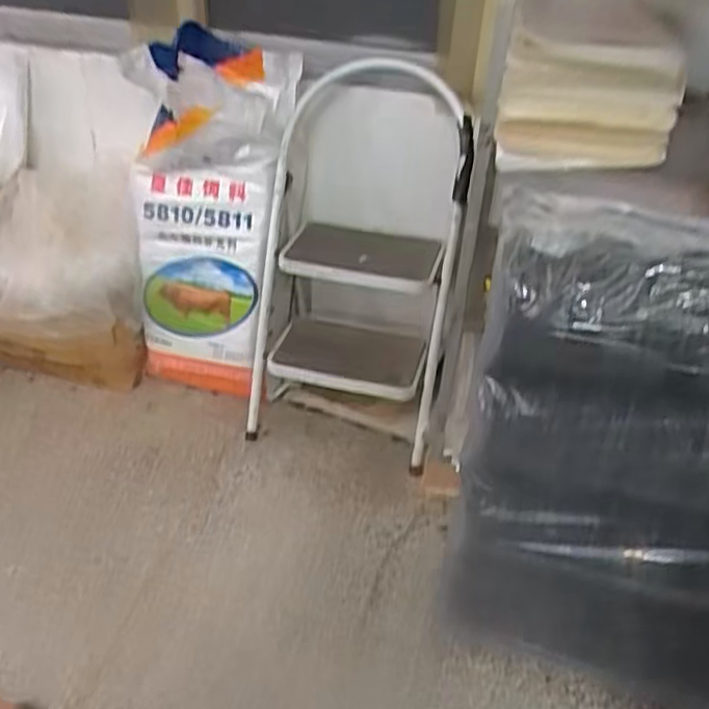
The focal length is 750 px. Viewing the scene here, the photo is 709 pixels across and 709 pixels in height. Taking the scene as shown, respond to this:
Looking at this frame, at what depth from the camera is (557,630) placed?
4.303ft

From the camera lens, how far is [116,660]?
4.597 feet

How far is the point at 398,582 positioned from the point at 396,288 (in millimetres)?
629

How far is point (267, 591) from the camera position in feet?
4.96

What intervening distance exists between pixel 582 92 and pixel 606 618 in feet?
2.77

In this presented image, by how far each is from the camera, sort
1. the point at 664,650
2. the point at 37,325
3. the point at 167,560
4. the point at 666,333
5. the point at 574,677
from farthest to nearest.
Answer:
the point at 37,325 > the point at 167,560 > the point at 574,677 > the point at 664,650 > the point at 666,333

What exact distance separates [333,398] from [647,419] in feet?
3.10

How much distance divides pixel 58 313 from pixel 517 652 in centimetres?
117.2

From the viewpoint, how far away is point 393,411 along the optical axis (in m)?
1.83

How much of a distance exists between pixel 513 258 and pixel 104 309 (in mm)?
1092

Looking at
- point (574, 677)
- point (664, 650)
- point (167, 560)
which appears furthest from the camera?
point (167, 560)

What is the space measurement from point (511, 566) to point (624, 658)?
0.805ft

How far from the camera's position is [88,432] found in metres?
1.87

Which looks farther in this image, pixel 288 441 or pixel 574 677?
pixel 288 441

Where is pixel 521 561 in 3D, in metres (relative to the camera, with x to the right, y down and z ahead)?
(0.282, 0.350, 1.270)

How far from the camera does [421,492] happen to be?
5.675ft

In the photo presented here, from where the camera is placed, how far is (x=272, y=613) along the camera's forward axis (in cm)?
148.3

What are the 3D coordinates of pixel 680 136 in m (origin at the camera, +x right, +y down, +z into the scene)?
(0.616, -0.412, 1.421)

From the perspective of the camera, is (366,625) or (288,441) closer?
(366,625)

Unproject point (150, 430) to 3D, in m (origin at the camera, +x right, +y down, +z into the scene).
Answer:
(-0.515, 0.193, 1.896)

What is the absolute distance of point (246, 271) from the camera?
176.9cm

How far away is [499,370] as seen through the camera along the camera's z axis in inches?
44.34

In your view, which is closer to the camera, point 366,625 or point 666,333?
point 666,333
